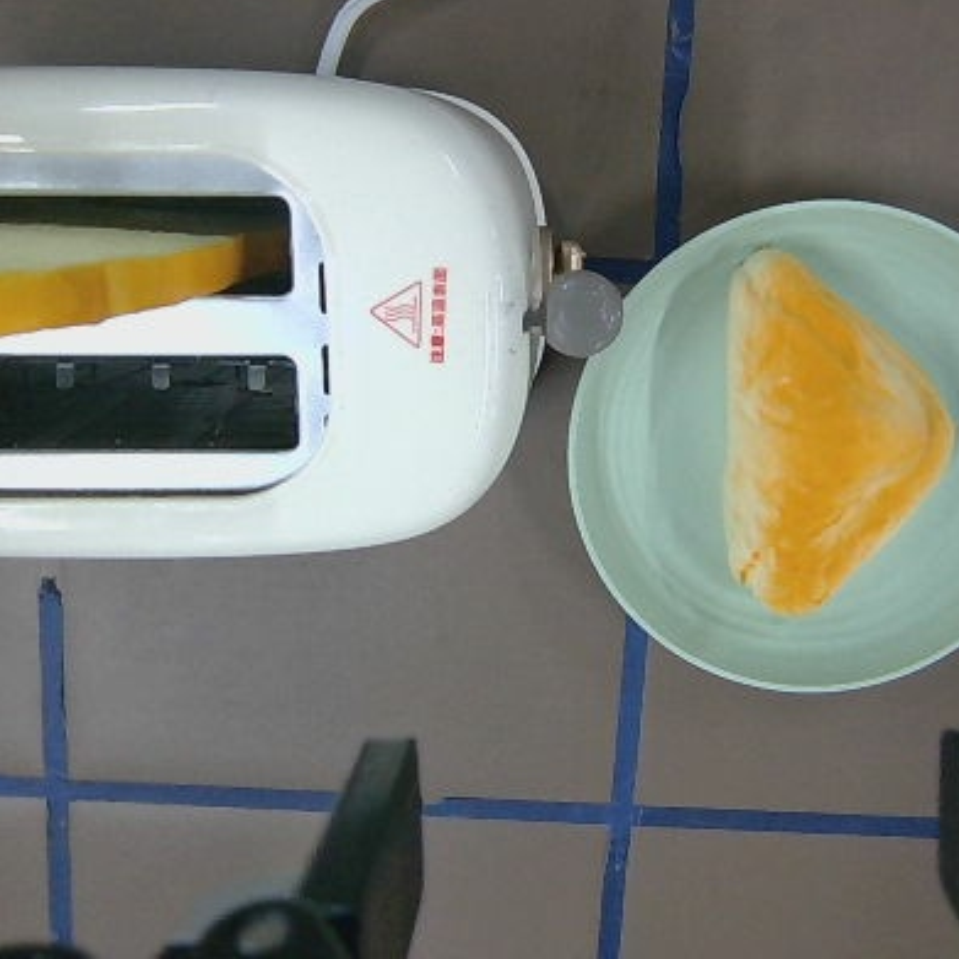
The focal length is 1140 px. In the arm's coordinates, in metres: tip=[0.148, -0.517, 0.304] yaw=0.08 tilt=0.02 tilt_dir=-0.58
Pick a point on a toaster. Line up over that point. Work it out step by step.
Toaster: at (327, 405)
Going straight down, the gripper lands at: (609, 423)
Offset right in the picture ≈ -0.080 m
Offset up in the picture ≈ 0.031 m
Picture right, in the arm's axes = (cos(yaw), sin(yaw)) = (cos(0.08), sin(0.08)) = (0.997, 0.080)
Picture up, in the arm's axes = (-sin(yaw), cos(yaw)) = (-0.080, 0.997)
Move = offset right × picture right + offset up × picture up = -0.080 × (0.997, 0.080) + 0.031 × (-0.080, 0.997) = (-0.082, 0.025) m
Target = tip + move = (0.148, -0.517) + (-0.082, 0.025) = (0.066, -0.492) m
Distance to move = √((-0.082)² + 0.025²) = 0.086 m
Already lined up (within 0.02 m)? 0.086 ≥ 0.02, so no
